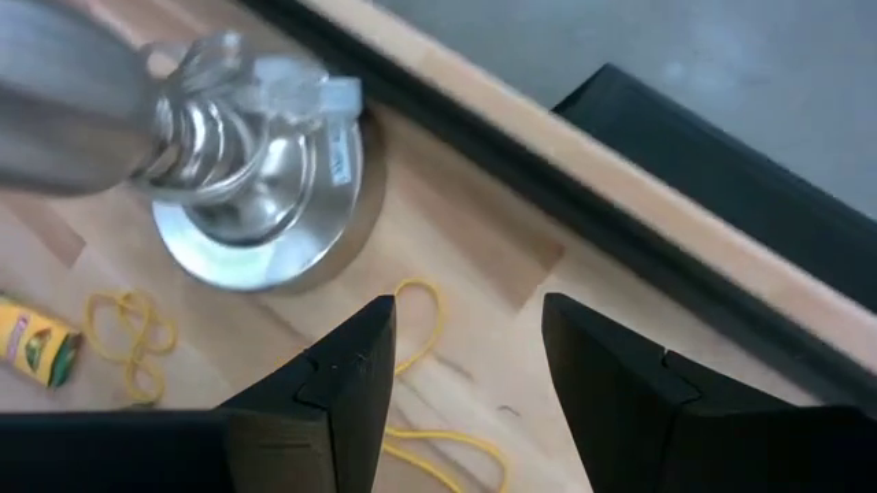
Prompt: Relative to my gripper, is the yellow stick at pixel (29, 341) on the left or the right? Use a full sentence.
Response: To center on the yellow stick at pixel (29, 341), the arm must translate left.

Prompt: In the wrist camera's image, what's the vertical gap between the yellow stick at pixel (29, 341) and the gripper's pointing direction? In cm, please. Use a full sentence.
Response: To line the gripper up with the yellow stick at pixel (29, 341) in its own frame, it must move 9.9 cm down.

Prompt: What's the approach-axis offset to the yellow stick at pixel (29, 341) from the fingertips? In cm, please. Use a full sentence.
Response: The gripper's remaining advance to be level with the yellow stick at pixel (29, 341) is 14.1 cm.

